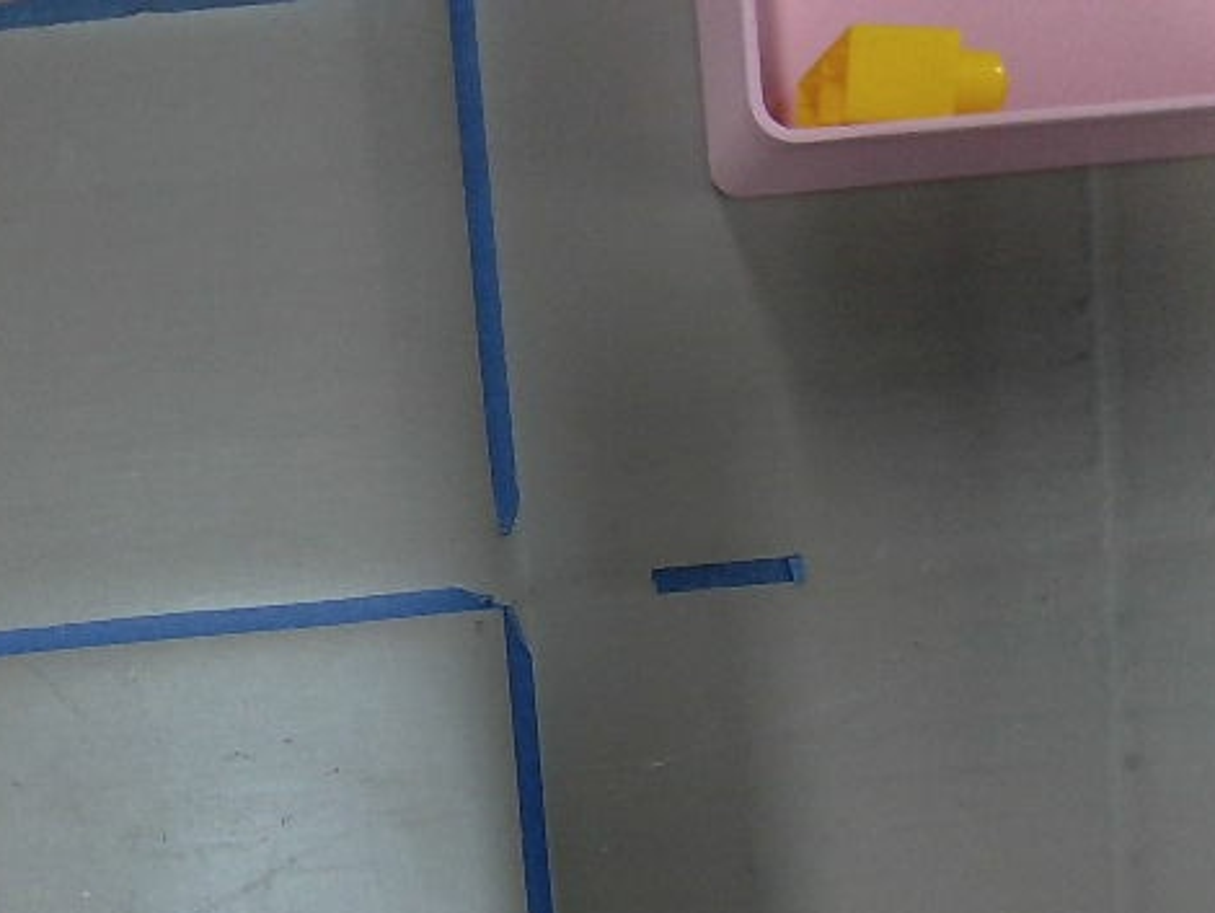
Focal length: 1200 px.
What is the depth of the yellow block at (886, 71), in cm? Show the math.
Real size ≈ 7.0 cm
Endpoints: (801, 78), (1002, 62)
Apparent size = sqrt((1002 - 801)^2 + (78 - 62)^2) = 202 px
Distance from the camera = focal length * real size / apparent size = 1200 * 7.0 / 202 = 41.6 cm
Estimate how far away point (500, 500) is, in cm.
47.8
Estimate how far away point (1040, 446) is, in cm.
47.6
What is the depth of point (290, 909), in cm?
49.4
